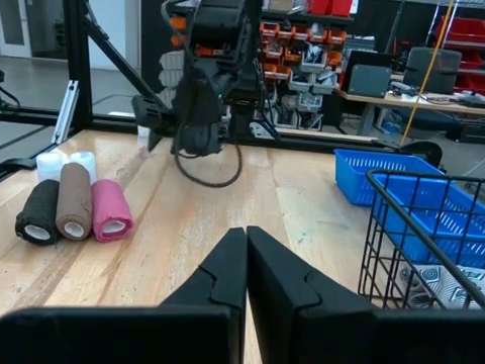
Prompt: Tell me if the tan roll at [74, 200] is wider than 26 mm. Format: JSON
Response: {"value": true}

